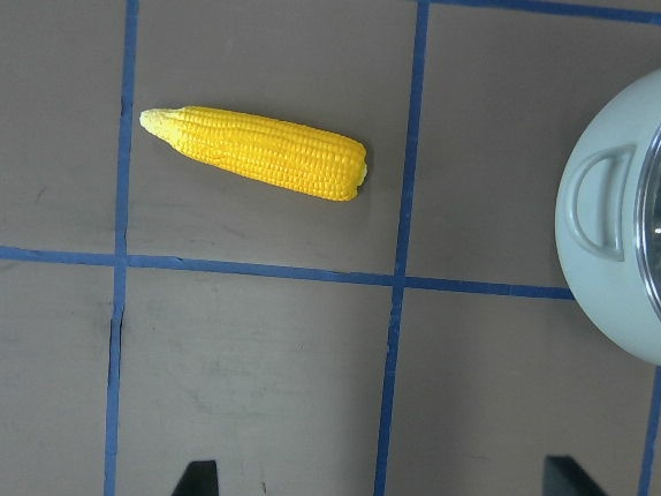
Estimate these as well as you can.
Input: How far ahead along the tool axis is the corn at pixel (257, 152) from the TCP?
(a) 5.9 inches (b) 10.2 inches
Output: (b) 10.2 inches
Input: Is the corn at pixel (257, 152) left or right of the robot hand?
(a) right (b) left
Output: (b) left
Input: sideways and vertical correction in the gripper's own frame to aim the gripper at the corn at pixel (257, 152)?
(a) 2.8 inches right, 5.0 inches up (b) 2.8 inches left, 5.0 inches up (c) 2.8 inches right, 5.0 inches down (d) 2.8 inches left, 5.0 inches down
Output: (b) 2.8 inches left, 5.0 inches up
